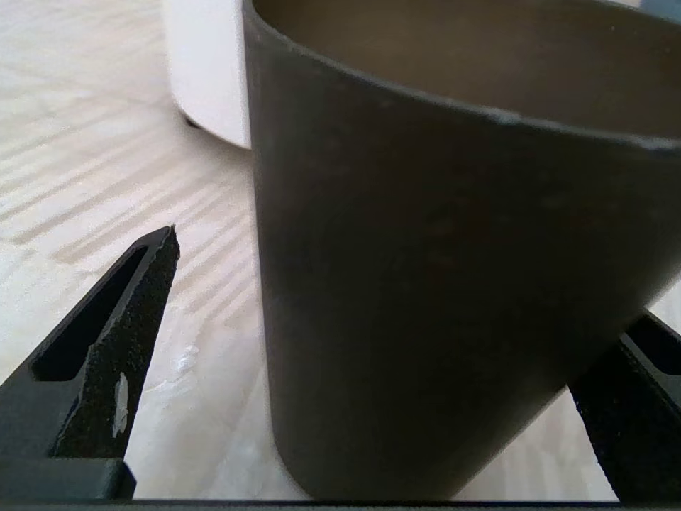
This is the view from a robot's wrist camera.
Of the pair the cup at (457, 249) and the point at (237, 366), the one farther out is the point at (237, 366).
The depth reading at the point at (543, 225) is 0.052 meters.
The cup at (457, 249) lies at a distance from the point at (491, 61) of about 0.066 meters.
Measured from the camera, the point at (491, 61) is 0.104 meters away.
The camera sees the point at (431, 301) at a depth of 0.063 meters.
